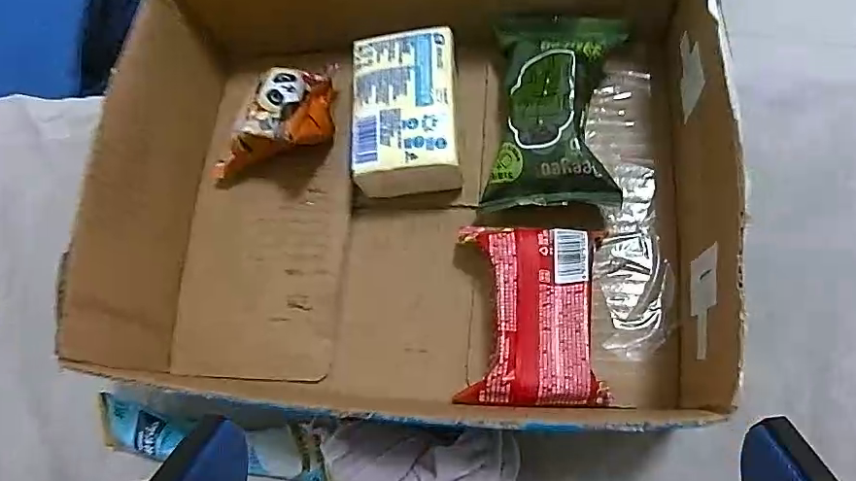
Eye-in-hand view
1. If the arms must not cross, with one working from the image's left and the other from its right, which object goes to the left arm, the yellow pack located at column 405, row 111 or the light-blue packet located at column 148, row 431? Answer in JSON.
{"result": "the light-blue packet"}
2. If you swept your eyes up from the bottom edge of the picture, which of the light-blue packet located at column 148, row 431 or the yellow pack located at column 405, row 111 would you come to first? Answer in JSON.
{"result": "the light-blue packet"}
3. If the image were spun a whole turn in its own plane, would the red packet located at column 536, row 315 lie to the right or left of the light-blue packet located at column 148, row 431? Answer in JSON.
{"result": "right"}
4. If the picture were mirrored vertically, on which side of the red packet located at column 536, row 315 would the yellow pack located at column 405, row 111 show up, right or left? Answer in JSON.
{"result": "left"}
